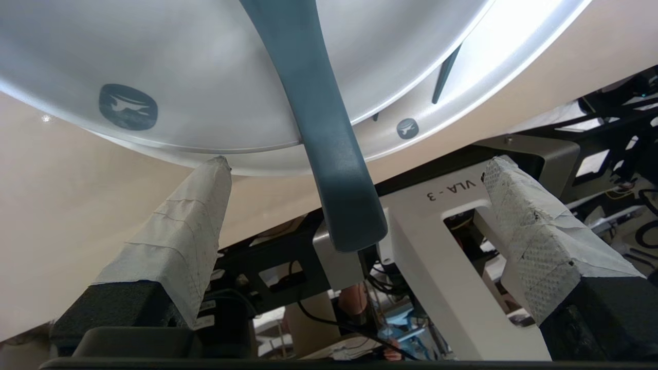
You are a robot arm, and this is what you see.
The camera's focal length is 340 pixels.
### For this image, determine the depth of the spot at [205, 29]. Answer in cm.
Roughly 15.8cm from the viewpoint.

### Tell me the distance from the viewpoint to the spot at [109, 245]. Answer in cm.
Depth: 24.7cm.

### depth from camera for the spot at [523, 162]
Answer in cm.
About 40.4cm from the camera.

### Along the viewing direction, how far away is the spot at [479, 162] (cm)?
The spot at [479, 162] sits about 38.2cm away.

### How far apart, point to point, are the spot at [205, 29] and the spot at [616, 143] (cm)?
Straight line: 50.2cm.

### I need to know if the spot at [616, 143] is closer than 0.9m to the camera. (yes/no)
yes

